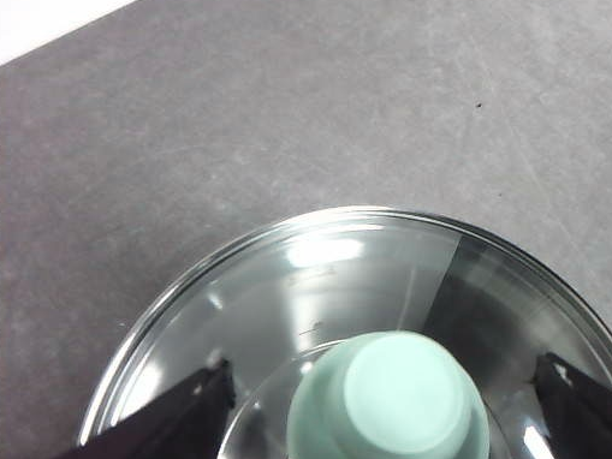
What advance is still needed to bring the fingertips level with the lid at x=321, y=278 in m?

0.067

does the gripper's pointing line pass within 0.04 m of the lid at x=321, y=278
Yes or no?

yes

